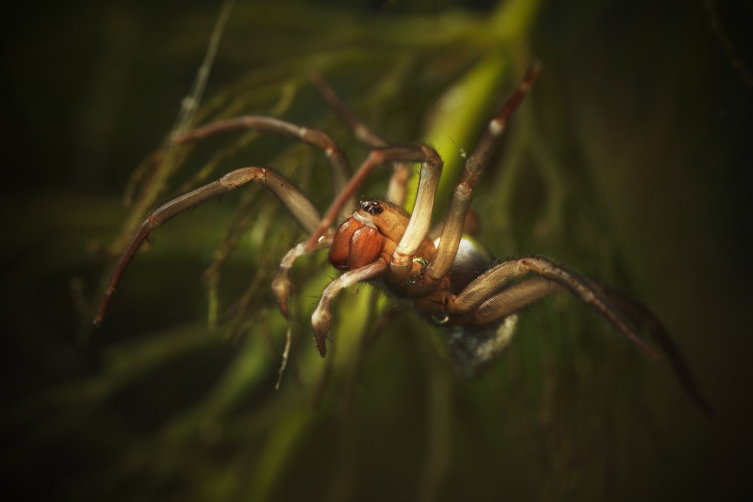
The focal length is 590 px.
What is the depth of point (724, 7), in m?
0.032
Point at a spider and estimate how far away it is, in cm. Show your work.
Location: (410, 243)
Opposite edges: (180, 139), (704, 401)
Span in the image = sqrt((704 - 180)**2 + (401 - 139)**2) = 586 px
True span ~ 2.9 cm
Distance = focal length * true span / span in the image = 590 * 2.9 / 586 = 2.9 cm
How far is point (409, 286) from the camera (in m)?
0.030
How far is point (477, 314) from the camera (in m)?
0.031
